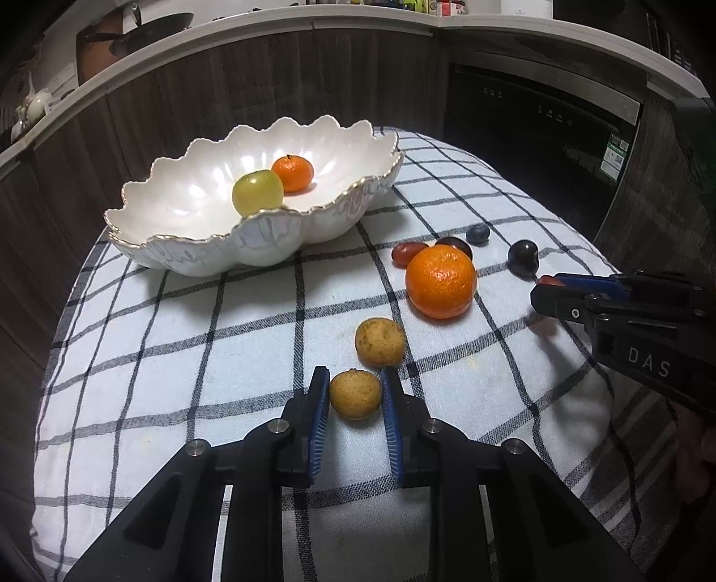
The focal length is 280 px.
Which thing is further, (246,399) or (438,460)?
(246,399)

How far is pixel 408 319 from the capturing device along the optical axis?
0.164 m

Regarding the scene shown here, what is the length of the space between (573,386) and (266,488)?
0.168 m

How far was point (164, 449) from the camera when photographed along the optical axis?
10.8 cm

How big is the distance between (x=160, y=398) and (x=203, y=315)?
0.066 metres

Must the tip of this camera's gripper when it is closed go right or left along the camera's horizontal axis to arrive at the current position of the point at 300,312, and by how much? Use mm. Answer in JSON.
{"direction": "left", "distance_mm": 34}

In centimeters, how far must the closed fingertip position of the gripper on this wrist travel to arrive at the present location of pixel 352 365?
1.5

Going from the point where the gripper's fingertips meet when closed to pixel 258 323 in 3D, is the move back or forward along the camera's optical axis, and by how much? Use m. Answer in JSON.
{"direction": "forward", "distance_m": 0.036}

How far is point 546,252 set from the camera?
19.9 centimetres

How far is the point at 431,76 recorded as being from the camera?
0.601m

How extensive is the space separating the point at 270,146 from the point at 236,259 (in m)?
0.241

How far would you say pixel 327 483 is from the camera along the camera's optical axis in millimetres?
104

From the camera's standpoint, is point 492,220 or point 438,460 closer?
point 438,460

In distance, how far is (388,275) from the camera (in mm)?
191

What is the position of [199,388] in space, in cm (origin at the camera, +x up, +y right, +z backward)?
(-4.8, -8.9, -13.5)

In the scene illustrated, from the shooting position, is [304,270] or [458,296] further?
[304,270]

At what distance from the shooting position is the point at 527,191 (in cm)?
52.4

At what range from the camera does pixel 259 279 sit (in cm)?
19.3

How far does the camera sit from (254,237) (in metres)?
0.135

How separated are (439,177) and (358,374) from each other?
0.281 metres

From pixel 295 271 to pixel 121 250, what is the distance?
0.434 feet

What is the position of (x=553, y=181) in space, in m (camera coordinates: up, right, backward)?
(0.267, 0.432, -0.436)

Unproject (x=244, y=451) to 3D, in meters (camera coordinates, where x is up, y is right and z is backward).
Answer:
(-0.039, -0.030, -0.062)

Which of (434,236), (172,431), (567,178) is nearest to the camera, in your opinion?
(172,431)

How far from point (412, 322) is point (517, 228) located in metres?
0.159

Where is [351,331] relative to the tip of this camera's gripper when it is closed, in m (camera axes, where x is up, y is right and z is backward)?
(0.020, -0.002, -0.030)

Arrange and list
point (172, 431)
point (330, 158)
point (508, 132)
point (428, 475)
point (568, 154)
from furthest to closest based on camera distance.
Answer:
point (508, 132)
point (568, 154)
point (330, 158)
point (172, 431)
point (428, 475)
